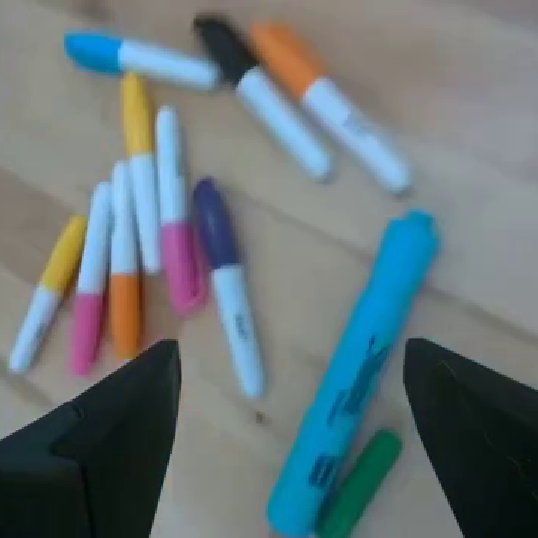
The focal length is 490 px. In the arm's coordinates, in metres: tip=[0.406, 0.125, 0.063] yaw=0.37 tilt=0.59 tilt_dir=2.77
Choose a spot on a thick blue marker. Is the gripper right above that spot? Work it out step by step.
Thick blue marker: at (351, 375)
Going straight down, the gripper lands at: (354, 330)
Error right in the image ≈ -0.001 m
Error up in the image ≈ -0.014 m
Image right, in the arm's axes = (cos(yaw), sin(yaw)) = (cos(0.37), sin(0.37)) = (0.932, 0.362)
Image up, in the arm's axes = (-sin(yaw), cos(yaw)) = (-0.362, 0.932)
Move = error right * image right + error up * image up = -0.001 * (0.932, 0.362) + (-0.014) * (-0.362, 0.932) = (0.004, -0.013) m
Goal = tip + move = (0.406, 0.125) + (0.004, -0.013) = (0.410, 0.112) m
Length of the move = sqrt(0.004^2 + (-0.013)^2) = 0.014 m
Lined up (within 0.02 m)? 0.014 < 0.02, so yes
